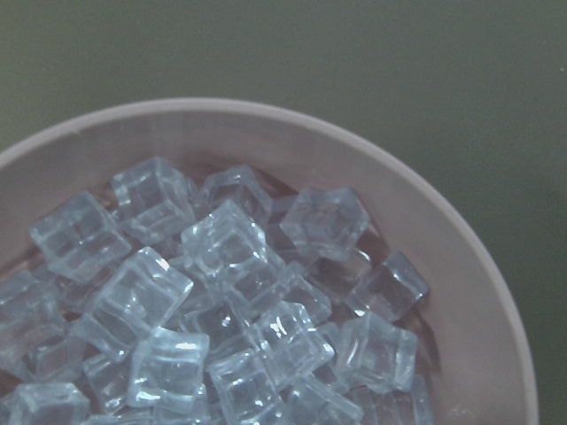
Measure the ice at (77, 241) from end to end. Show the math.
Physical span ≈ 2.8 cm
Edge pixels: (47, 262), (112, 217)
Span in pixels = √((112 - 47)² + (262 - 217)²) = 79 px
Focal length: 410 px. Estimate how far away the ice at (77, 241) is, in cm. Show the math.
Depth = focal length × physical span / span in pixels = 410 × 2.8 / 79 = 14.5 cm
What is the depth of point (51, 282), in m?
0.15
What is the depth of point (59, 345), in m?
0.16
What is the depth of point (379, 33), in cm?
22.0
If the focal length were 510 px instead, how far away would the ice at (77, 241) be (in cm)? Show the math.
Depth = focal length × physical span / span in pixels = 510 × 2.8 / 79 = 18.1 cm
